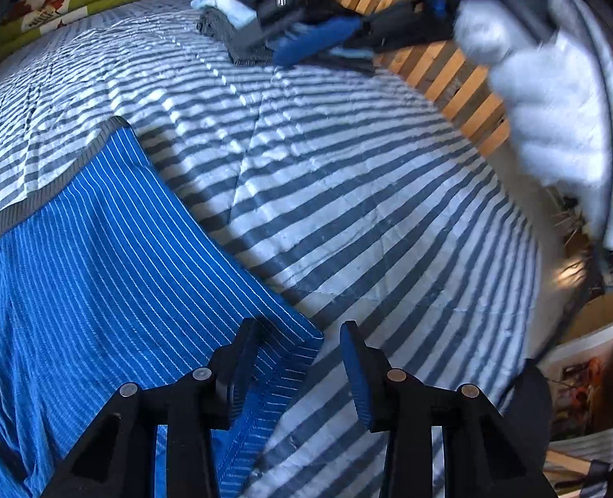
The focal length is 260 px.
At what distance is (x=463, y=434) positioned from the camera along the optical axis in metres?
0.045

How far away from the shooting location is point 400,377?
70 millimetres

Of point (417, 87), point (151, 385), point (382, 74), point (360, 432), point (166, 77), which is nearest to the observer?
point (151, 385)

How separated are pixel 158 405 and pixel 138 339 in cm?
5.9

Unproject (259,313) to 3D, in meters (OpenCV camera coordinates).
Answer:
(-0.024, 0.033, 0.127)

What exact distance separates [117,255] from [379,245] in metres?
0.170

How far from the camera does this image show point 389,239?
18.7 cm

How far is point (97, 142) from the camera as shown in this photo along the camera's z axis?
0.391 feet

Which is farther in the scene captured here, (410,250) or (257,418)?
(410,250)

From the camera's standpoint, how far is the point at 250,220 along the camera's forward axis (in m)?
0.155

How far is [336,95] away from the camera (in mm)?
276

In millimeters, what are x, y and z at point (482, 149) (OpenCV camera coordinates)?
(368, -211, 410)

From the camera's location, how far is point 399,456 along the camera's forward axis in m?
0.041

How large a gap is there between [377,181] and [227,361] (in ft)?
0.624

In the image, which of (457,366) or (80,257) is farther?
(457,366)

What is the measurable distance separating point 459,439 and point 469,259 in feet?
0.697

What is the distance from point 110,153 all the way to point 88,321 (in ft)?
0.339

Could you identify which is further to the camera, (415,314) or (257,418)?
(415,314)

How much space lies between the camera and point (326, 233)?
0.169m

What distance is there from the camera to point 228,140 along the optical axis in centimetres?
18.1

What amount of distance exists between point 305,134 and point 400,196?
0.332 ft

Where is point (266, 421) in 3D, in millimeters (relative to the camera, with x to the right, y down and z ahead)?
(-19, 85, 104)

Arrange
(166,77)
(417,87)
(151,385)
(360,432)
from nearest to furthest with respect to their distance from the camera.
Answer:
1. (151,385)
2. (360,432)
3. (166,77)
4. (417,87)
